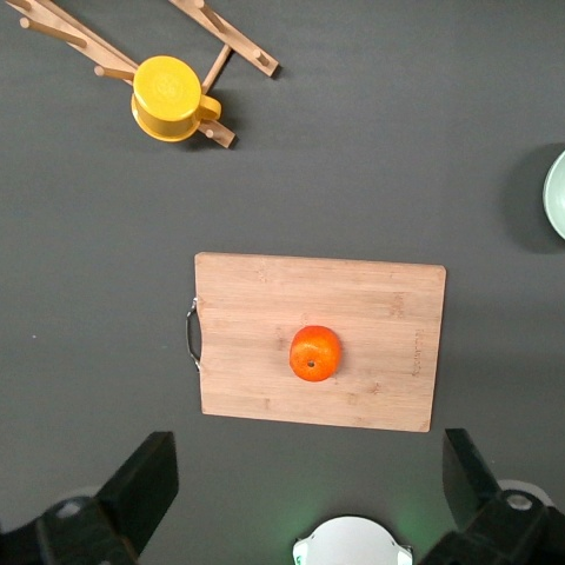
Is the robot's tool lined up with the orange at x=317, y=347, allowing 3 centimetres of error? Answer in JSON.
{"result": false}

